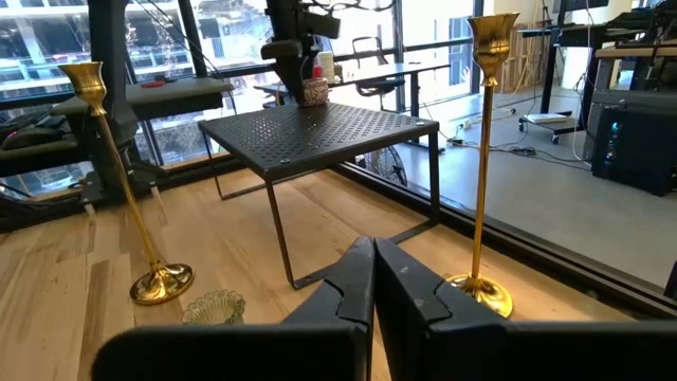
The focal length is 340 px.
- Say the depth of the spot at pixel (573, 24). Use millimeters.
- 2756 millimeters from the camera.
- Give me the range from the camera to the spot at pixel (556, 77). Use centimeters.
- I'd estimate 397.1 centimeters.
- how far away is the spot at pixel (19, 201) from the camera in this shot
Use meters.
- Approximately 0.578 meters.
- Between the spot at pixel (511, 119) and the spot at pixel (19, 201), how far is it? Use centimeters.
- It comes to 429.4 centimeters.
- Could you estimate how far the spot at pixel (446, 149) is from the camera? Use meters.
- About 3.296 meters from the camera.
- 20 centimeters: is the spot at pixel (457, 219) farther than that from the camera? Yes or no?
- yes
